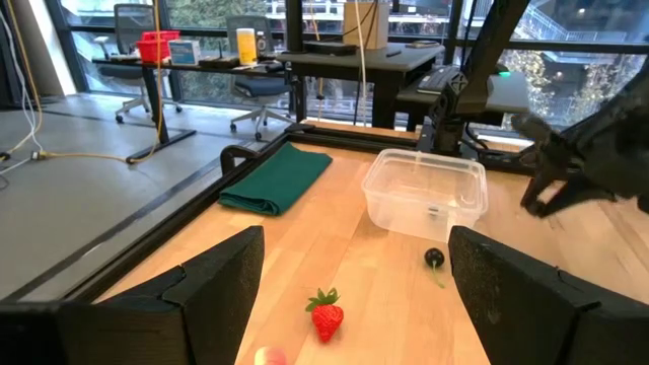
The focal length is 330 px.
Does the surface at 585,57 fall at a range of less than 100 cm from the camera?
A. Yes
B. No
B
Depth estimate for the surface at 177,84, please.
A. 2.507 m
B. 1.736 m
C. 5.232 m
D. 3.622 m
D
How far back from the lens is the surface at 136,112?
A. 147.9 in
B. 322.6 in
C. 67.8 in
A
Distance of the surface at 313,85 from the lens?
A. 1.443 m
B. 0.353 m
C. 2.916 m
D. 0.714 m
C
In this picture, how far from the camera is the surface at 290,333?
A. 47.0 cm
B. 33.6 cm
B
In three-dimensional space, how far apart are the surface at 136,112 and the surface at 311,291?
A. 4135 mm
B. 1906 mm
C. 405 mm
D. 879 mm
A
